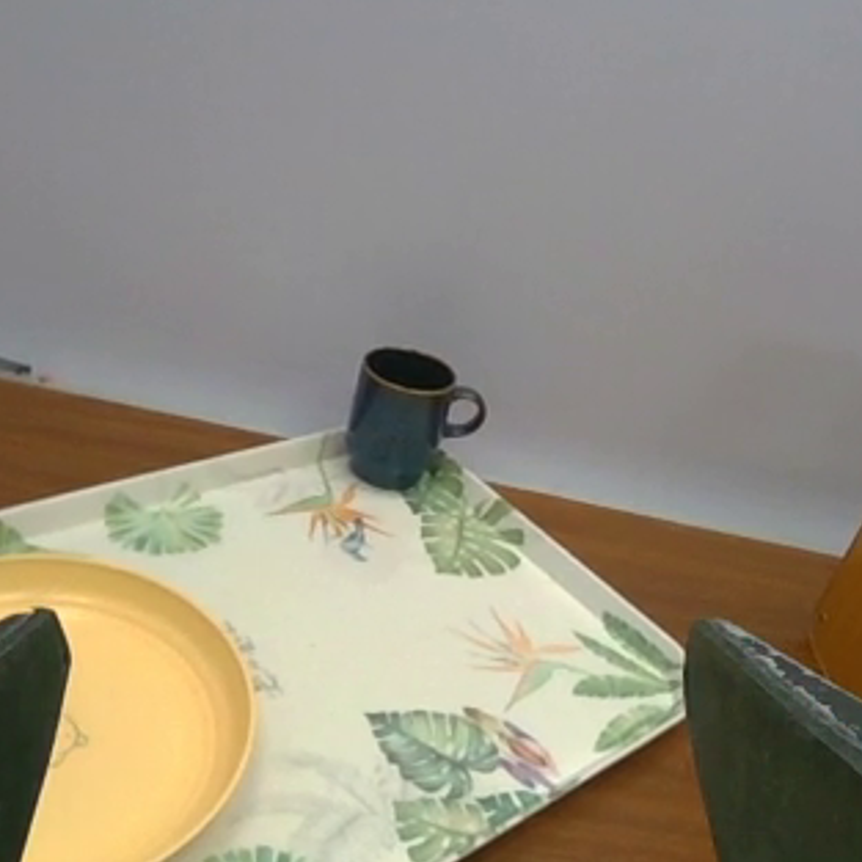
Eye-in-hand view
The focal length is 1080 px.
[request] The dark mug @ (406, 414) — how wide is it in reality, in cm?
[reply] 9.0
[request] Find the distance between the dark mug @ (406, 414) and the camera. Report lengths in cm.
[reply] 69.3
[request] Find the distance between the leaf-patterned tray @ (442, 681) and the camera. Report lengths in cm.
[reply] 58.4
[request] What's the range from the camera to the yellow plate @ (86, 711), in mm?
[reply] 502
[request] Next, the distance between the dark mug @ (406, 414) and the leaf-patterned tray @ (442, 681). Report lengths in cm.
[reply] 18.7
